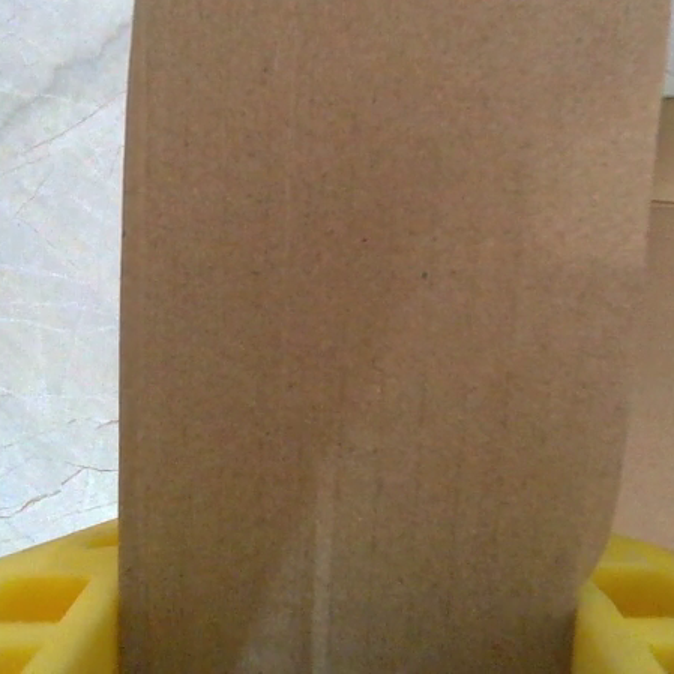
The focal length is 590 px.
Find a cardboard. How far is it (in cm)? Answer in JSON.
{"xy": [389, 155], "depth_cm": 5.5}
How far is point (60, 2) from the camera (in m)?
0.193
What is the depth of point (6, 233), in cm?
20.0
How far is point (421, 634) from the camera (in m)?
0.060
